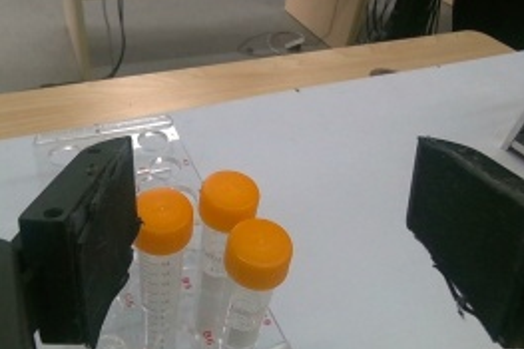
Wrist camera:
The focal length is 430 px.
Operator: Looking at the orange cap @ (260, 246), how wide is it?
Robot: 2.0cm
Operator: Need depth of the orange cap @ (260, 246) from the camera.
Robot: 13.4cm
